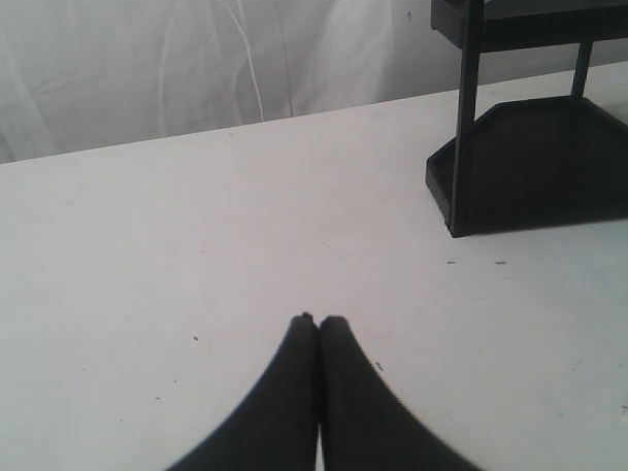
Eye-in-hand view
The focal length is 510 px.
Question: Give the depth of the table at (139, 251) relative to the camera. Report lengths in metres. Just the number.
Answer: 0.499

Question: how far behind the spot at pixel (562, 336), depth-wise, is the spot at pixel (162, 213)? Report lengths in metres. Just the number.
Answer: 0.197

Question: camera to the spot at pixel (421, 167) distance pls
Report lengths in metres. Just the number.
Answer: 0.591

Question: How far apart are the spot at pixel (562, 336) and the table at (139, 251) in real space, point to point? Report lengths in metres. Just the number.
Answer: 0.375

Question: The spot at pixel (563, 228) vs the spot at pixel (322, 47), which is nearer the lens?
Answer: spot at pixel (563, 228)

Question: what's the real distance the spot at pixel (421, 167) to the spot at pixel (162, 213)
Report lengths in metres. Just the number.
Answer: 0.299

